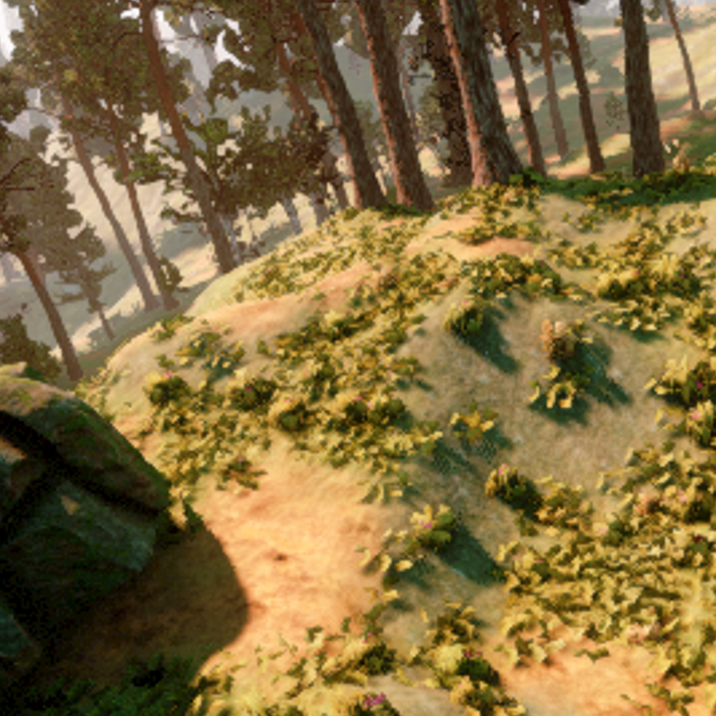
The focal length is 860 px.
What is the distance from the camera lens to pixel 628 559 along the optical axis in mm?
10767

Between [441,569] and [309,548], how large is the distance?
1.68 meters

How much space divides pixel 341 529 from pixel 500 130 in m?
9.95

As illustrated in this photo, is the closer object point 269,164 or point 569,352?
point 569,352

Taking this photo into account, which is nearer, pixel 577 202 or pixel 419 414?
pixel 419 414

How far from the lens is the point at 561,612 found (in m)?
10.2

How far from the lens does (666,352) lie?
42.6ft

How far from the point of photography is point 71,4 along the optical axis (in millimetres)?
61639

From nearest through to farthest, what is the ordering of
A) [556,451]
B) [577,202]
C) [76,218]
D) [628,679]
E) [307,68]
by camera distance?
[628,679], [556,451], [577,202], [307,68], [76,218]

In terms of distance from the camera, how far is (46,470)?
34.3 feet

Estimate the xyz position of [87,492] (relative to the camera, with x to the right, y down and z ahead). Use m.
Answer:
(-2.98, 1.49, 10.55)

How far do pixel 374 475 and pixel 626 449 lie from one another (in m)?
3.68

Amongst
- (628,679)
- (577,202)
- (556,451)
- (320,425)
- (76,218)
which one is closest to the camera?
(628,679)

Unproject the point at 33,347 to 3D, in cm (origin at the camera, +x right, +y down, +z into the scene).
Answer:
(-1746, -80, 5123)

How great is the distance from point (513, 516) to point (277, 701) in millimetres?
4281

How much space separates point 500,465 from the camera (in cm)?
1251

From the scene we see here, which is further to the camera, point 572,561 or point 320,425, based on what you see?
point 320,425

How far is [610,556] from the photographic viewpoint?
10.9 m

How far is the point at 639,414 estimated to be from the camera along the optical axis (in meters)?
12.4

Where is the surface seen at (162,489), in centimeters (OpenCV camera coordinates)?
(-237, 163, 1159)

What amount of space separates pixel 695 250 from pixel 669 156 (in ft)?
91.2

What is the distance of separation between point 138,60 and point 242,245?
17.5 m

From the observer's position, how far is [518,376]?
43.6 feet
